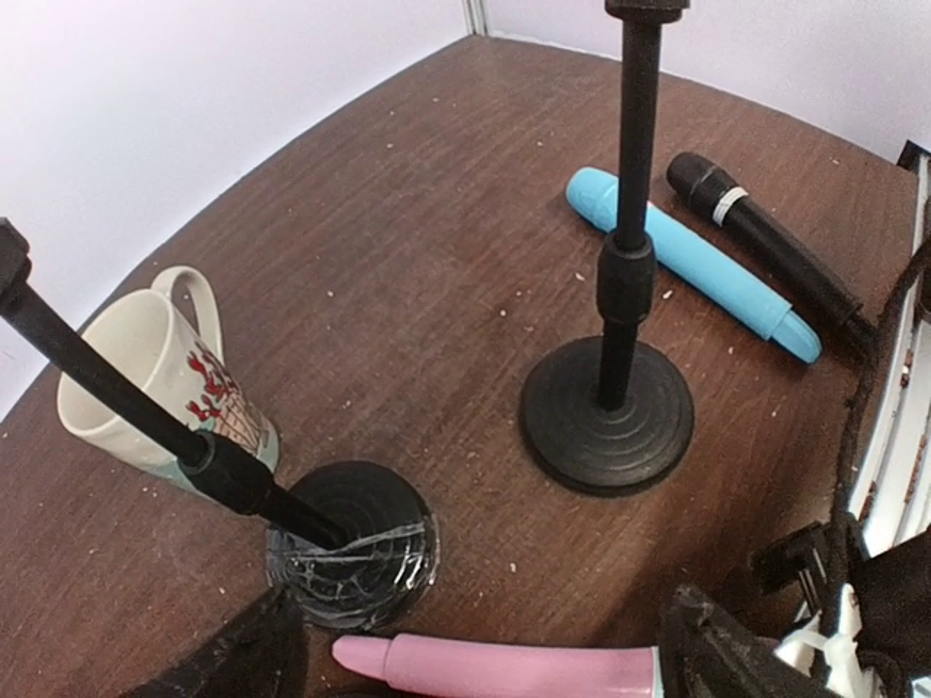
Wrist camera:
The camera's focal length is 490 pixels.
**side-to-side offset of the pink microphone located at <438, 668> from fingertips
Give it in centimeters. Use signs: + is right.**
-2.1

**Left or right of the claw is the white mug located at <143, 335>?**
left

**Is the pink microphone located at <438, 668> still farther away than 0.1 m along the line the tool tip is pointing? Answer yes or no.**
No

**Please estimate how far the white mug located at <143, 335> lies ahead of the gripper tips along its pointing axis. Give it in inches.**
6.8

